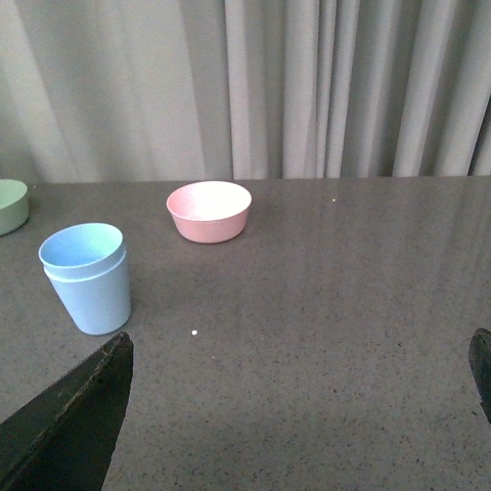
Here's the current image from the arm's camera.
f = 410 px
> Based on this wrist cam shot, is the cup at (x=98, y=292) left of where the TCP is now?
yep
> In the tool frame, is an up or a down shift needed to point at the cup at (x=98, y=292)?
You'd move down.
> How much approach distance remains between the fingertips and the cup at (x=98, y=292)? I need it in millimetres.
Looks like 238 millimetres.
